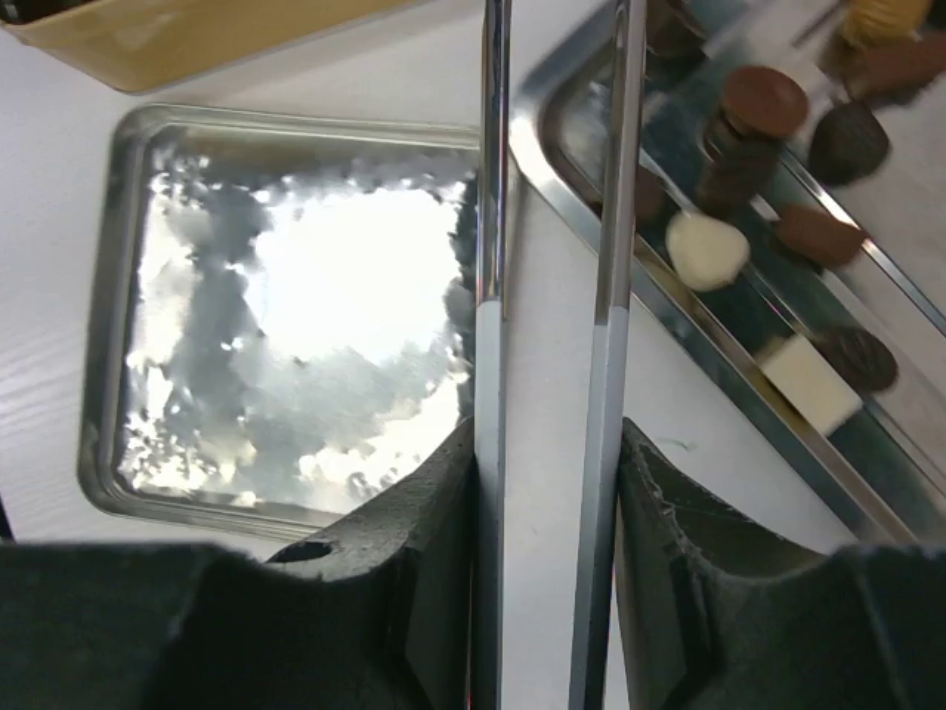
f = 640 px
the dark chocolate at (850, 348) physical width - 2.1 cm.
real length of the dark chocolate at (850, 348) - 3.3 cm.
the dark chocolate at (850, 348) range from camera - 25.1 cm.
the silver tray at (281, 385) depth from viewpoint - 28.4 cm.
